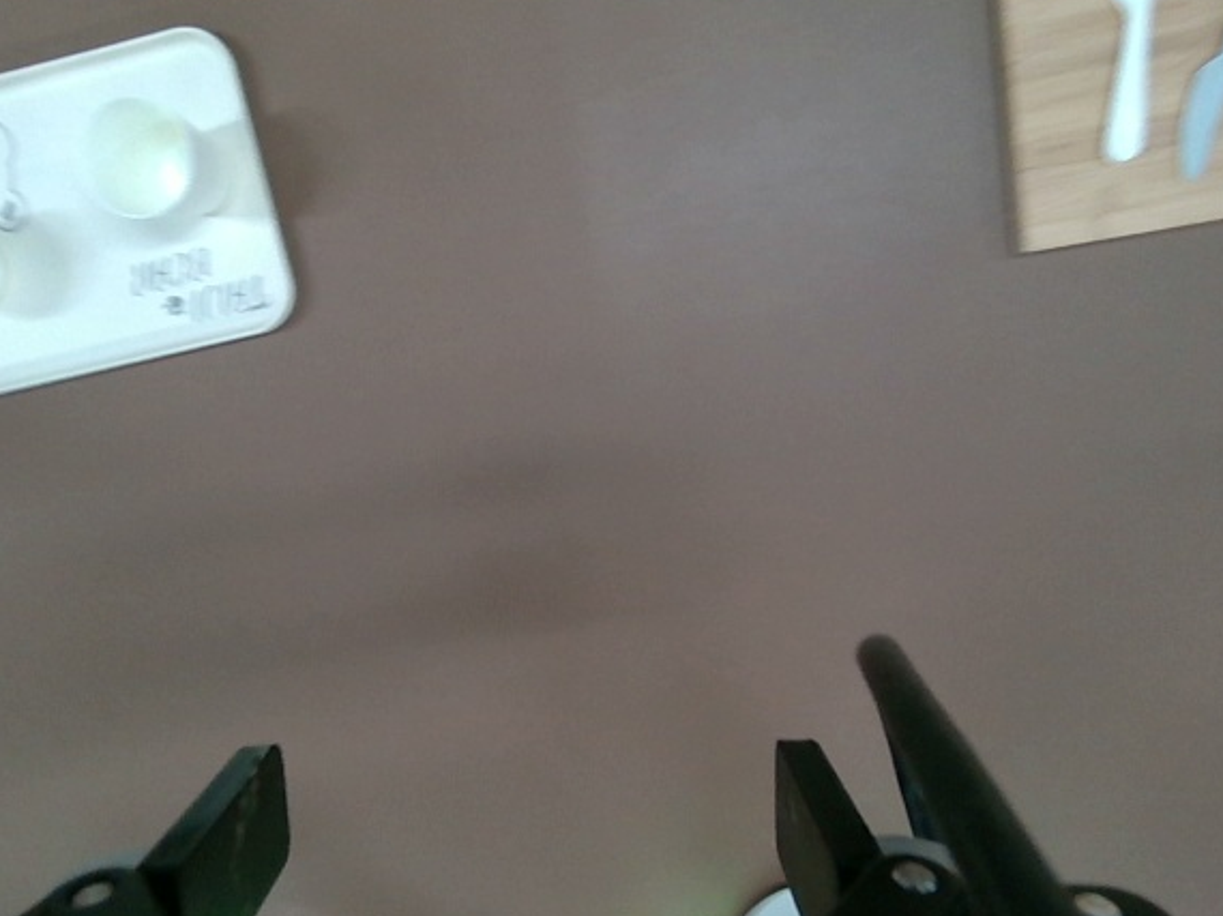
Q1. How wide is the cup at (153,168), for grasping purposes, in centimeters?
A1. Best guess: 8.9 centimeters.

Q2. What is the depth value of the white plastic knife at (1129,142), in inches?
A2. That's 21.9 inches.

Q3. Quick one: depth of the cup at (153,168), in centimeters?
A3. About 57.8 centimeters from the camera.

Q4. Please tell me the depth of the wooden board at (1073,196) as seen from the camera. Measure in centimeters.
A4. About 56.6 centimeters.

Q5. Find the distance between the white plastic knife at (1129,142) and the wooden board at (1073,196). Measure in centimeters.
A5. Just about 4.7 centimeters.

